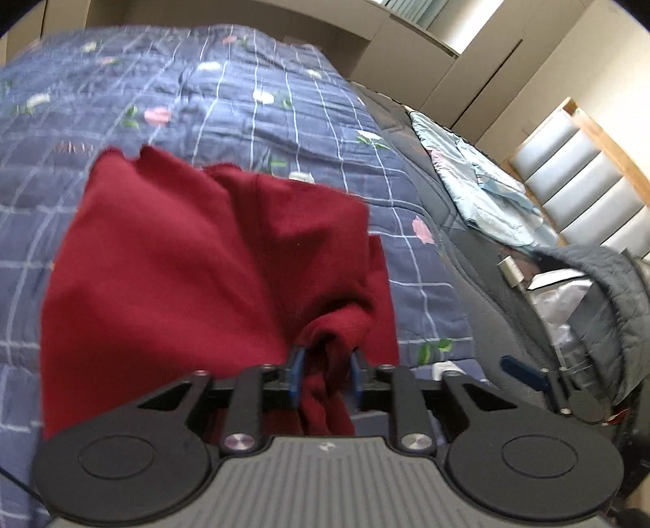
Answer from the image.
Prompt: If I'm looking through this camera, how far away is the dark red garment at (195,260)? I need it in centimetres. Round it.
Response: It's roughly 16 cm from the lens.

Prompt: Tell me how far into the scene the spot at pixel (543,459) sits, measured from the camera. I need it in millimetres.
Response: 45 mm from the camera.

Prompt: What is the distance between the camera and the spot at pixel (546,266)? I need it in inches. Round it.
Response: 25 in from the camera.

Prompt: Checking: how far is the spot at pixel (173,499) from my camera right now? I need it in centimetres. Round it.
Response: Roughly 4 cm.

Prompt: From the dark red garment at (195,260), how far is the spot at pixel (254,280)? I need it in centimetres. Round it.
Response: They're about 4 cm apart.

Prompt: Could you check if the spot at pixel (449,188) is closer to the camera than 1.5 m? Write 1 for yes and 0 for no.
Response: 1

